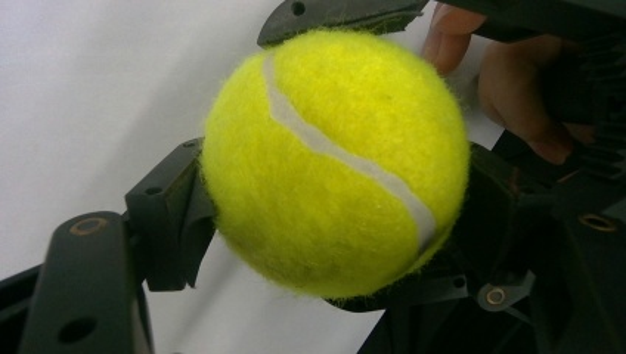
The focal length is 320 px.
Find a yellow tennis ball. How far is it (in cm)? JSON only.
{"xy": [335, 161], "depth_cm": 7.1}
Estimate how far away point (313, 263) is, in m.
0.077
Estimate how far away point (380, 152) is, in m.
0.070
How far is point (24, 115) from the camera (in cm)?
12.8
